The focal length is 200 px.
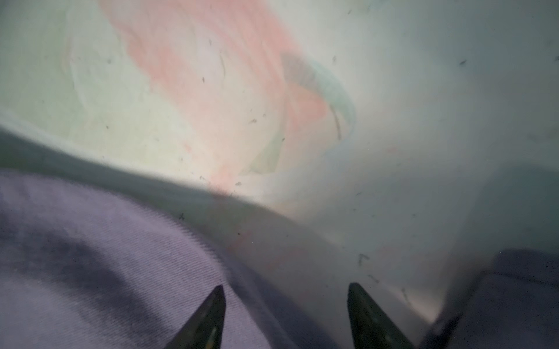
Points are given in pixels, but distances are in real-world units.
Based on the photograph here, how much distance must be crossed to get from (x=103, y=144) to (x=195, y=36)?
82 mm

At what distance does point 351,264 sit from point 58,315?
0.503 feet

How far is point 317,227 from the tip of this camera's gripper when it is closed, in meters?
0.037

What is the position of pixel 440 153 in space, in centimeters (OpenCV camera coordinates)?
(8.5, -1.4, 10.6)

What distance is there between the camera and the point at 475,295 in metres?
0.104

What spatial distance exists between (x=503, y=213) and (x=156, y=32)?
215 mm

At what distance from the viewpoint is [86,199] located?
4.42 inches

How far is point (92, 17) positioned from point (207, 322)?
17.0cm

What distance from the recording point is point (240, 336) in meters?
0.106

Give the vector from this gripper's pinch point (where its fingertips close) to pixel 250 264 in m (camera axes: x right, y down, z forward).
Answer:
(-0.018, -0.005, 0.020)

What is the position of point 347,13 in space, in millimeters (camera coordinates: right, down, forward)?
(35, -86, 107)

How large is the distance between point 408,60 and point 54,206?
0.701ft

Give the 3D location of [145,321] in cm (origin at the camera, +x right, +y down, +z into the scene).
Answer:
(-7.7, 7.3, 10.9)

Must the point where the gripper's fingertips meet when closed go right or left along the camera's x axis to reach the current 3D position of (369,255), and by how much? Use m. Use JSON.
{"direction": "right", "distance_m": 0.049}

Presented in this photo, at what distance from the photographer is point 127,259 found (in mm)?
111

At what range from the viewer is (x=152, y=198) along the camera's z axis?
0.381 feet

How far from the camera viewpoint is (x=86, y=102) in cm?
11.8

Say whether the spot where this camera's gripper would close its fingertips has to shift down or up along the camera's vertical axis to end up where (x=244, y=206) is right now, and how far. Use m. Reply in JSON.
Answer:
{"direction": "up", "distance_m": 0.037}

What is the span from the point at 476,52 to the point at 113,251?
8.76 inches

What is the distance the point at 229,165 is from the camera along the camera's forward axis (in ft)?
0.372

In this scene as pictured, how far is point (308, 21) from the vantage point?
109mm

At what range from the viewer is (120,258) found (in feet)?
0.362
